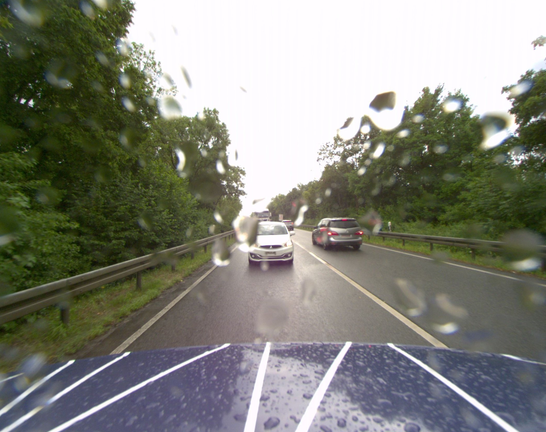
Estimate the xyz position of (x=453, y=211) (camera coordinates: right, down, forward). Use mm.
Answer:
(10252, -256, 13630)

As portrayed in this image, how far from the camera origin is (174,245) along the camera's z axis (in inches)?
397

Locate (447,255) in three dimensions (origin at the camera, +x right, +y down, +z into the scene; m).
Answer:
(6.90, 1.57, 9.45)

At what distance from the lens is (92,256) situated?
6.78 metres

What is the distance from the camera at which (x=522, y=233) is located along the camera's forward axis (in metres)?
9.09

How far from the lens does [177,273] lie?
7.30 meters

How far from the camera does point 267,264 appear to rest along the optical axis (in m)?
8.89

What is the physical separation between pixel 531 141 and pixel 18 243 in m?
14.7

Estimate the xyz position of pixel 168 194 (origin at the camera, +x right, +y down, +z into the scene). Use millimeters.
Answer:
(-4518, -927, 10094)

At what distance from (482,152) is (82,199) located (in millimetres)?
20000

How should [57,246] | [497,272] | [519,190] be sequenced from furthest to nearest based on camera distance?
[519,190], [497,272], [57,246]

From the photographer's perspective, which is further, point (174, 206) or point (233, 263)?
point (174, 206)

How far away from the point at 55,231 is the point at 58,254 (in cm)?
50

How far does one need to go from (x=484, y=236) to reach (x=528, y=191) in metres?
2.47

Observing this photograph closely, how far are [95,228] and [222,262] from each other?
4435mm

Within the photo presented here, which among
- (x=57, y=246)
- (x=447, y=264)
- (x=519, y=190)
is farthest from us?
(x=519, y=190)

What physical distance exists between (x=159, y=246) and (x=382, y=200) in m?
18.9

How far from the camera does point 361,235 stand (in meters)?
9.67

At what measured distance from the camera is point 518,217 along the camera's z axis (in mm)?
9170

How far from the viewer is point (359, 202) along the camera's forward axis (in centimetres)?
3432

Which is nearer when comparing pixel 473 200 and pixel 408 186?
pixel 473 200

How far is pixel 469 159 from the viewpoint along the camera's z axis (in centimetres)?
1495

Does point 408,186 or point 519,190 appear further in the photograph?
point 408,186
